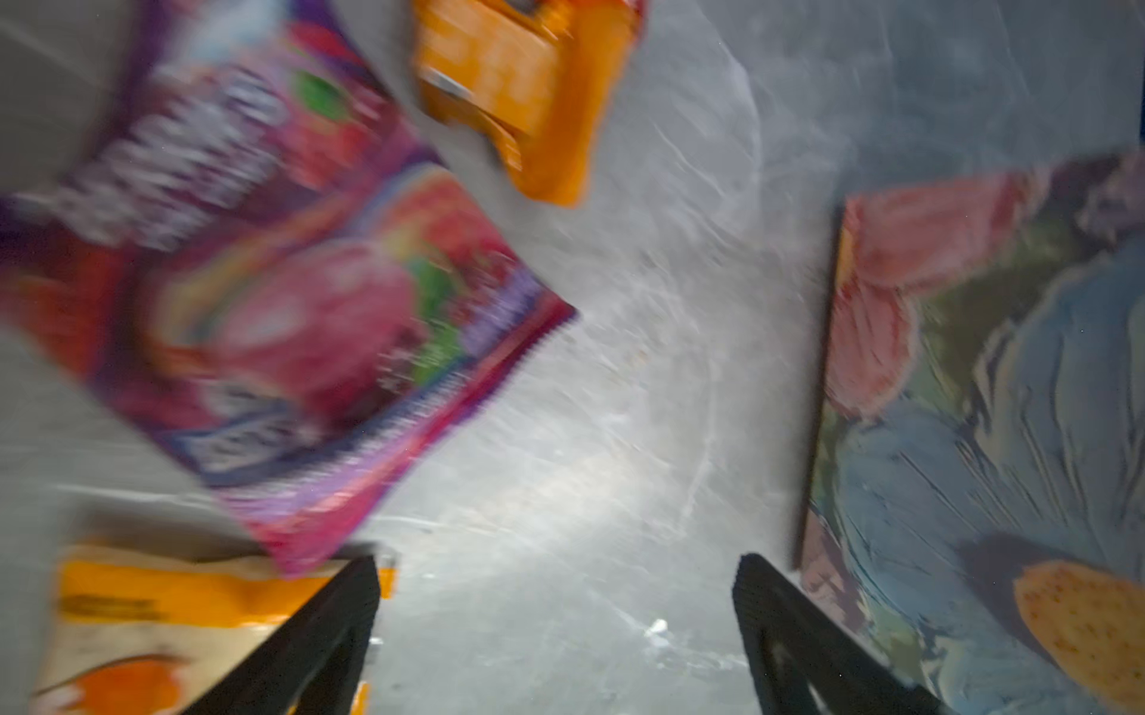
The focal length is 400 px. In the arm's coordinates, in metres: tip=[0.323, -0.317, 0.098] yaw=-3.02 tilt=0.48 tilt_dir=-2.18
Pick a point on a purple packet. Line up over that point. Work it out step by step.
Purple packet: at (296, 296)
Going straight down, the gripper lands at: (489, 454)
Gap right in the image ≈ -0.058 m
Gap up in the image ≈ 0.063 m
Image right, in the arm's axes = (cos(yaw), sin(yaw)) = (cos(-3.02), sin(-3.02)) = (-0.993, -0.121)
Image up, in the arm's axes = (-sin(yaw), cos(yaw)) = (0.121, -0.993)
Move = gap right × image right + gap up × image up = -0.058 × (-0.993, -0.121) + 0.063 × (0.121, -0.993) = (0.065, -0.056) m
Target = tip + move = (0.323, -0.317) + (0.065, -0.056) = (0.388, -0.373) m
Distance to move = √(0.065² + (-0.056)²) = 0.086 m
Lined up before moving (within 0.02 m)? 0.086 ≥ 0.02, so no
